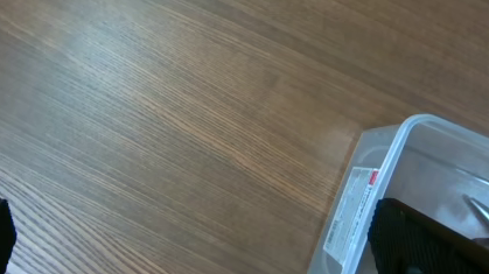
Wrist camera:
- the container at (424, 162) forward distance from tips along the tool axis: 234 mm
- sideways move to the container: right 231 mm
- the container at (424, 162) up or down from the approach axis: down
